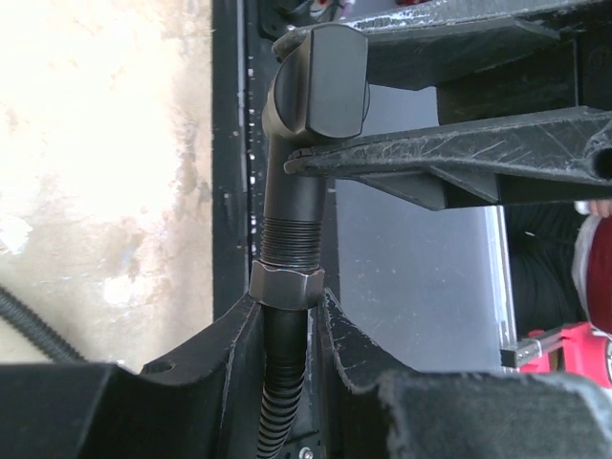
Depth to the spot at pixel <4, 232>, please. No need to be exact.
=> I'd say 237 millimetres.
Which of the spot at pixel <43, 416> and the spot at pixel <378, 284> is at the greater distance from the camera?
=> The spot at pixel <378, 284>, I'd say.
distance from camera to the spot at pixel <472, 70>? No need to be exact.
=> Maybe 130 millimetres.
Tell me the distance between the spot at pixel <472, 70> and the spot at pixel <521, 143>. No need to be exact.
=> I'd say 50 millimetres.
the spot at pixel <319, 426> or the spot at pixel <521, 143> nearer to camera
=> The closer one is the spot at pixel <521, 143>.
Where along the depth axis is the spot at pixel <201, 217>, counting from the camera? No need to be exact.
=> The camera is 328 millimetres from the spot at pixel <201, 217>.
